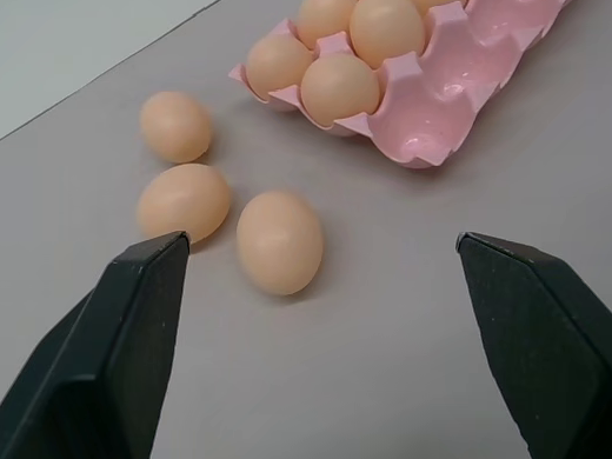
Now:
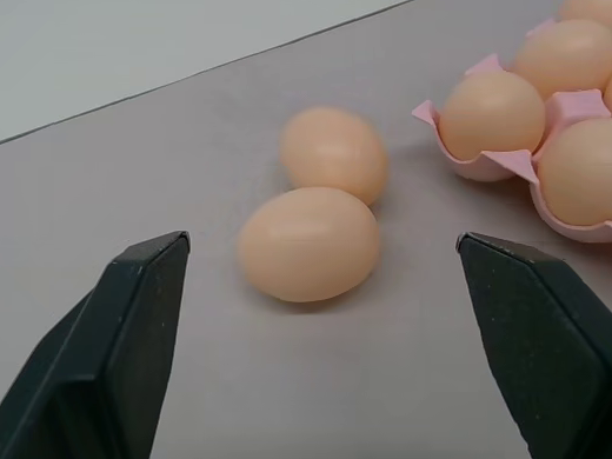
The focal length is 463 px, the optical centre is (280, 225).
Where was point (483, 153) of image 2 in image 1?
[269, 98]
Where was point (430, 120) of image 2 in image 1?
[239, 77]
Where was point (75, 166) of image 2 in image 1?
[21, 174]
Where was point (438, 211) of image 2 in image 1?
[262, 143]
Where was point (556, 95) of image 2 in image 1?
[318, 43]
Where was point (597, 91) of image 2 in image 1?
[345, 34]
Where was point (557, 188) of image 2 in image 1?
[310, 111]
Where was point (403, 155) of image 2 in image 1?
[240, 109]
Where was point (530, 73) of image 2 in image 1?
[304, 31]
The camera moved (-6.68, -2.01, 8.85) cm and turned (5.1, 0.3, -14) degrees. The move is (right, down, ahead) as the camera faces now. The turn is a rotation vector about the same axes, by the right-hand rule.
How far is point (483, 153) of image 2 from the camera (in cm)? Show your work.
In image 1: (269, 98)
Lens distortion: small
Without the rotation = (269, 98) rotated by (-5.1, -0.3, 14) degrees = (292, 142)
Disparity in x = 292 − 483 = -191 px
Pixels from centre = 292 − 280 = 12 px
Depth = (focal length × move right − pixels from centre × move ahead) / disparity = (463 × (-6.68) − 12 × 8.85) / (-191) = (-3092.84 − 106.2) / (-191) = -3199.04 / (-191) = 16.7 cm
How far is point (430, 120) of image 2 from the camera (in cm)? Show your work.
In image 1: (239, 77)
Lens distortion: small
Without the rotation = (239, 77) rotated by (-5.1, -0.3, 14) degrees = (269, 115)
Disparity in x = 269 − 430 = -161 px
Pixels from centre = 269 − 280 = -11 px
Depth = (focal length × move right − pixels from centre × move ahead) / disparity = (463 × (-6.68) − (-11) × 8.85) / (-161) = (-3092.84 − (-97.35)) / (-161) = -2995.49 / (-161) = 18.6 cm
